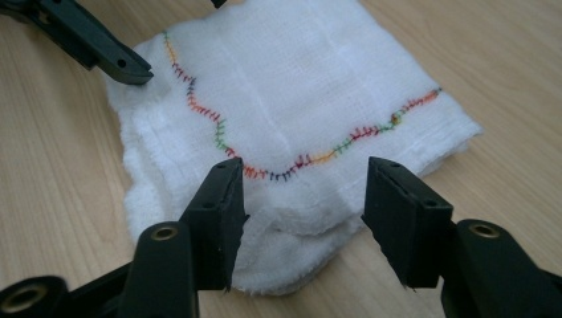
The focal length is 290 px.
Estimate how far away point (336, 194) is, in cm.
11.7
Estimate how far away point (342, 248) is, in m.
0.124
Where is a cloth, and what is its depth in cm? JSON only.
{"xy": [288, 88], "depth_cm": 13.0}
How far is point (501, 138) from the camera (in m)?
0.158
